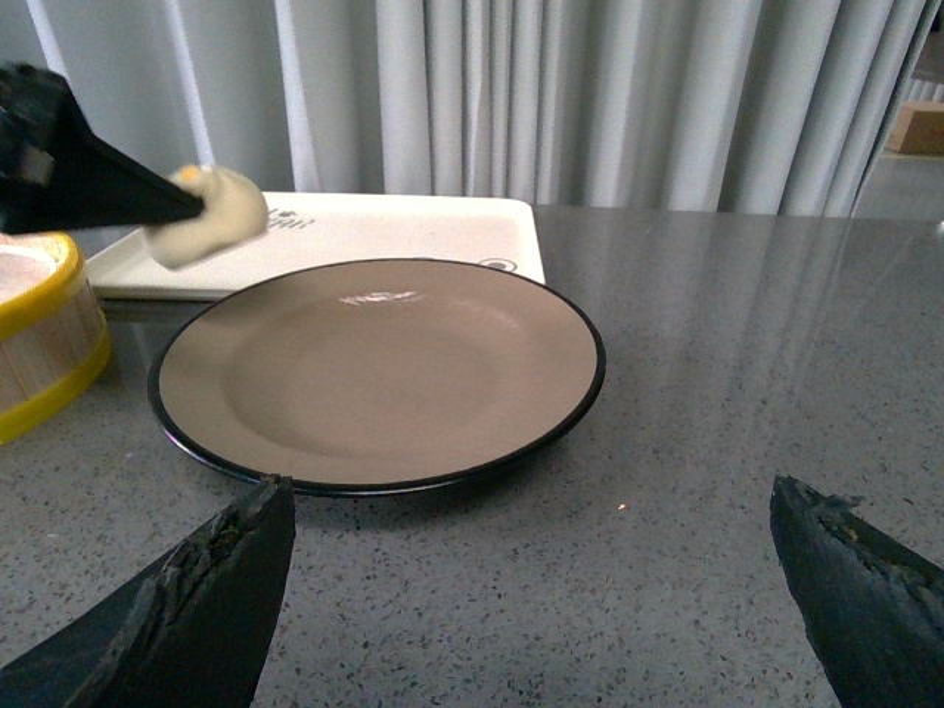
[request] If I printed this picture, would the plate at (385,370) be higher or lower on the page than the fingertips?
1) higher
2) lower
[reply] 1
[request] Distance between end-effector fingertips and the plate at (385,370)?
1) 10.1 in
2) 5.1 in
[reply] 1
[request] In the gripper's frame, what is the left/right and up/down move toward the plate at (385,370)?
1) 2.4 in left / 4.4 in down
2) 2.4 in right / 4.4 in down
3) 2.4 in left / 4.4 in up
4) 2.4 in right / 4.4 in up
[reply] 1
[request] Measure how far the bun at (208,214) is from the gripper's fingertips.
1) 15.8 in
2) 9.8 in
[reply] 2
